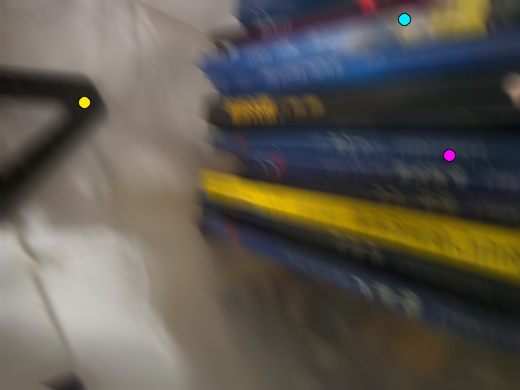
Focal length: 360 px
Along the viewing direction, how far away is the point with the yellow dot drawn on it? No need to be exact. 17 cm from the camera.
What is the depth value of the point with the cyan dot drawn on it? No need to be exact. Close to 14 cm.
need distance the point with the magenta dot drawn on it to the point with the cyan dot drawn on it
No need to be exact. It's about 5 cm.
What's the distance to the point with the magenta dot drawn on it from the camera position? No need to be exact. It's about 13 cm away.
